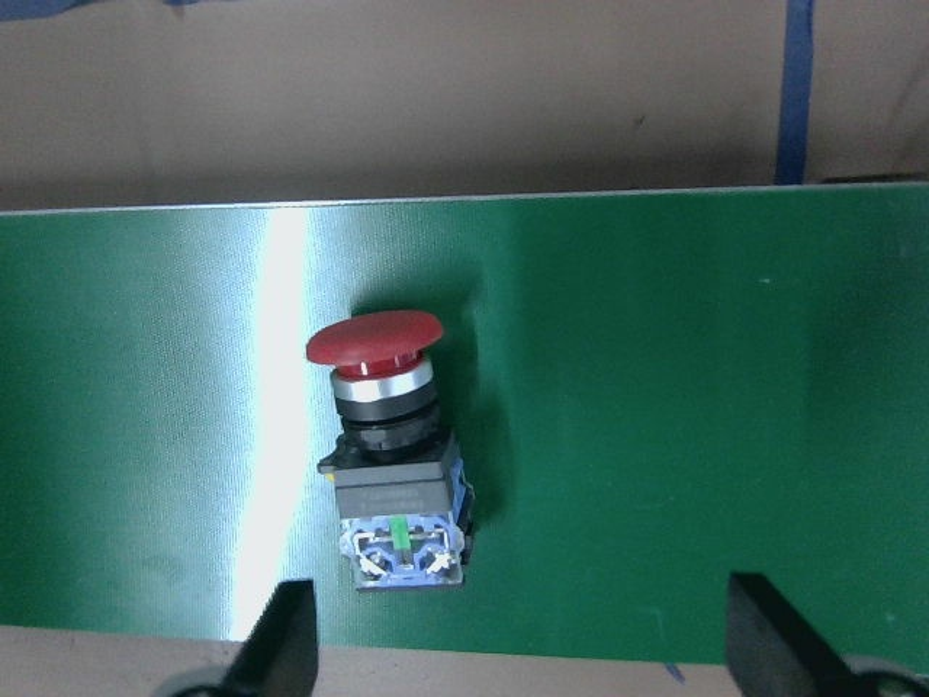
[request] Let's figure out how wide the red-capped button at column 375, row 344 is. [m] Tell me briefly.
[reply] Probably around 0.018 metres.
[request] So how far away from us is the red-capped button at column 375, row 344 in this picture, in m? Tell me briefly.
[reply] The camera is 0.177 metres from the red-capped button at column 375, row 344.
[request] Let me know the length of the red-capped button at column 375, row 344. [m] Tell me briefly.
[reply] 0.037 metres.
